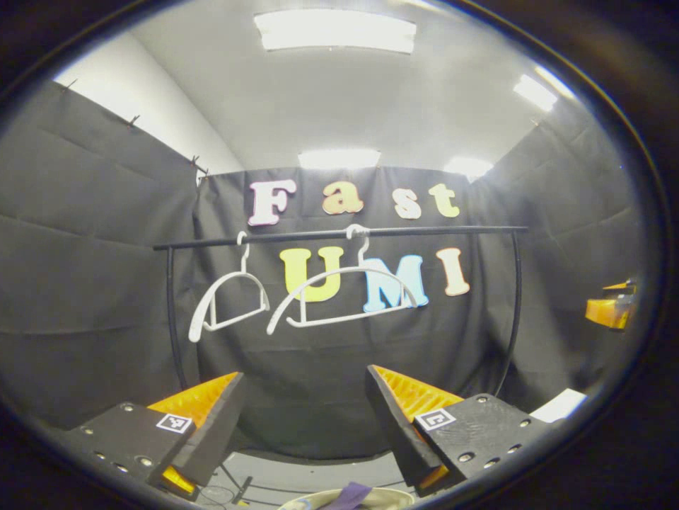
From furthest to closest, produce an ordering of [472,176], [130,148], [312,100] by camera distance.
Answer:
[312,100] → [472,176] → [130,148]

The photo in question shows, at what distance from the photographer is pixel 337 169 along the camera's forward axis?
1.340 meters

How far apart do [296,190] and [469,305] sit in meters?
1.246

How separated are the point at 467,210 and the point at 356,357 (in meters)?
1.196

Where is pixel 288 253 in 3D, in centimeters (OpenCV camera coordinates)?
(-25.8, -0.6, 113.9)

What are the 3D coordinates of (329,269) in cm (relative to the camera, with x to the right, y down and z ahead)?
(-5.1, 8.4, 114.7)

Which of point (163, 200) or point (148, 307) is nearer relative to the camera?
point (148, 307)

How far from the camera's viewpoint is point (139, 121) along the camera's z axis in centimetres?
85.1

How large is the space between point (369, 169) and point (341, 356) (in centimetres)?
123.4

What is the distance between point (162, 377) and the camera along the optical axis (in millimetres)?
639

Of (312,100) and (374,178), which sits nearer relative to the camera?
(374,178)

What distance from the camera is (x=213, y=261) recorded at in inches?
40.47

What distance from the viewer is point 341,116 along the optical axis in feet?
6.576

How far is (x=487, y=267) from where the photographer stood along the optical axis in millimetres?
1065

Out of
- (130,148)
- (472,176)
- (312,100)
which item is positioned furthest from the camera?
(312,100)

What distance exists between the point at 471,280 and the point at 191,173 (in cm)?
191.7

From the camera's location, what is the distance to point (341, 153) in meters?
2.686

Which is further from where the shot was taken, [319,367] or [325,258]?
[325,258]

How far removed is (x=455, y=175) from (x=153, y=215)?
1897 millimetres

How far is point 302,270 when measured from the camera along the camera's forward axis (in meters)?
1.120

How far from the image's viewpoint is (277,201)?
1.227m

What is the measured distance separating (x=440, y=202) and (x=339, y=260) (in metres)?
0.766

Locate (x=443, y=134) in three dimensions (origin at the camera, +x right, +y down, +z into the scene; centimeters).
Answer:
(124.1, -150.1, 200.6)
